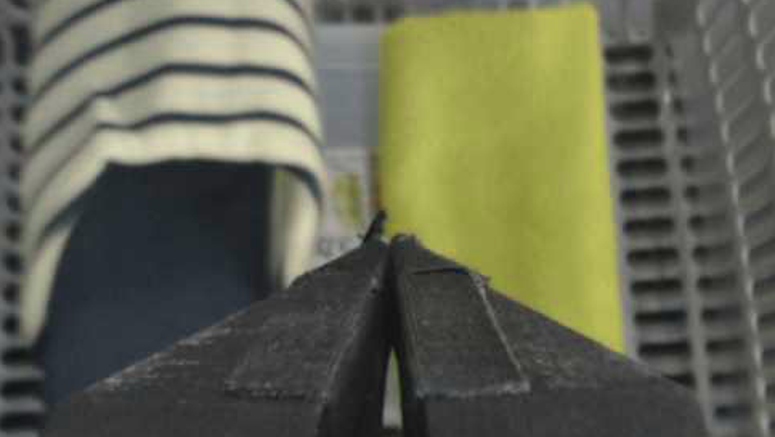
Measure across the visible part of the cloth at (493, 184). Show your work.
Actual size ≈ 8.2 cm
Edges: (377, 194), (612, 174)
Apparent size = √((612 - 377)² + (194 - 174)²) = 236 px
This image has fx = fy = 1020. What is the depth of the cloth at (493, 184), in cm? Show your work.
Distance from the camera = focal length × actual size / apparent size = 1020 × 8.2 / 236 = 35.4 cm
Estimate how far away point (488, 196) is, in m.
0.349
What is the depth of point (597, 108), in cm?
35.7
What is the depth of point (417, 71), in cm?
36.0
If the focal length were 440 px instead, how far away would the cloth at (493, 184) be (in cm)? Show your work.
Distance from the camera = focal length × actual size / apparent size = 440 × 8.2 / 236 = 15.3 cm
